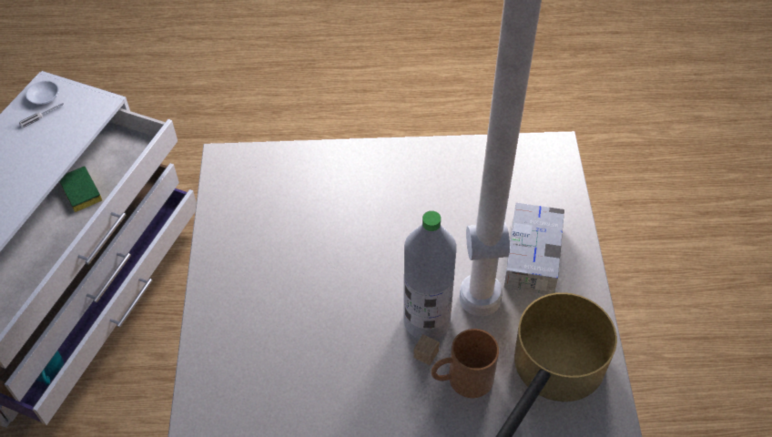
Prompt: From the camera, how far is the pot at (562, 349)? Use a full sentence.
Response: The pot at (562, 349) has a depth from the camera of 1.66 m.

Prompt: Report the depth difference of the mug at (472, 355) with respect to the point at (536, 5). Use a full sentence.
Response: Subtracting the depth of the point at (536, 5) from that of the mug at (472, 355) gives 0.51 m.

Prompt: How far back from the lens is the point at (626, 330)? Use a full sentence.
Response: In this image, the depth of the point at (626, 330) is roughly 2.54 m.

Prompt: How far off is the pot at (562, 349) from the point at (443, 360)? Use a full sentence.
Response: The distance from the point at (443, 360) to the pot at (562, 349) is 0.25 m.

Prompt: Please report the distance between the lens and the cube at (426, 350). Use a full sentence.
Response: The estimated depth of the cube at (426, 350) from the camera is 1.63 m.

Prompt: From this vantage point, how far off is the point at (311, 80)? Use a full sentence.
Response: The camera is separated from the point at (311, 80) by 3.17 m.

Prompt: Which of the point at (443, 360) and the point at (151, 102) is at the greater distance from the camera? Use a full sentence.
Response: Of the point at (443, 360) and the point at (151, 102), the one sitting further away is the point at (151, 102).

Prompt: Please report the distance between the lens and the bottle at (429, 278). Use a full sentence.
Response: The camera's distance to the bottle at (429, 278) comes out to 1.52 m.

